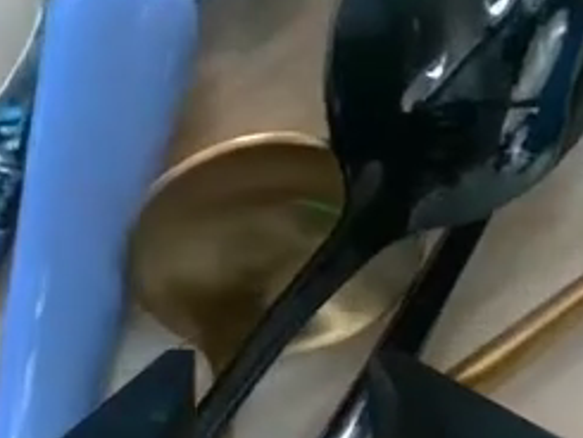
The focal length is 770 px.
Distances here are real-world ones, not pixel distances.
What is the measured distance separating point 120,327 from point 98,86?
0.032m

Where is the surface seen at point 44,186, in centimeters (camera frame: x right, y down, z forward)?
(-3.0, -0.4, 9.0)

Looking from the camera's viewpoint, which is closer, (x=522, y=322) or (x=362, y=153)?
(x=362, y=153)

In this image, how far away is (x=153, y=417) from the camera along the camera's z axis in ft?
0.257

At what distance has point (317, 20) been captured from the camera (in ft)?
0.327

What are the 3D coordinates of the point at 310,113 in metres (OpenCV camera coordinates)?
(0.002, -0.013, 0.100)

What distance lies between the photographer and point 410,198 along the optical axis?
0.089 metres

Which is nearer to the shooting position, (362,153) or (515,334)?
(362,153)

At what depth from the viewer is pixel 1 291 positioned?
10.4cm

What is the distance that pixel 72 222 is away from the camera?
90 millimetres

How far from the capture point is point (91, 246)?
0.299 ft

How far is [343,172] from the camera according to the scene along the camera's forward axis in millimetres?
89

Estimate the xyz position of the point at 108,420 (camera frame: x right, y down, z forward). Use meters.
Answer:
(-0.019, 0.021, 0.078)

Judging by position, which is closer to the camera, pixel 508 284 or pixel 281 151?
pixel 281 151

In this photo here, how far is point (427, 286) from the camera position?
0.100 metres

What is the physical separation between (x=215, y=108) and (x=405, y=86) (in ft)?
0.083

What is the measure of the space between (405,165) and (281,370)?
36mm

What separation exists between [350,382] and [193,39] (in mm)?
52

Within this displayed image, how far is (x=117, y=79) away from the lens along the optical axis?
0.087 metres

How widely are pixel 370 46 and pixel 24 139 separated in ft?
0.144
